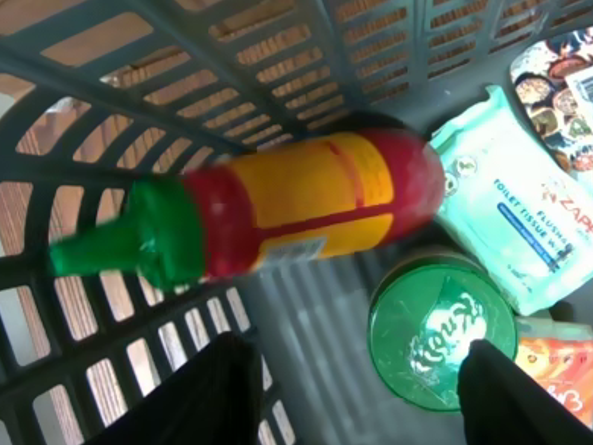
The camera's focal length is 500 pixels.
Where in the image can you see a sauce bottle? (295,201)
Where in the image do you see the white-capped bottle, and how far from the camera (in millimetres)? There isn't a white-capped bottle in this view.
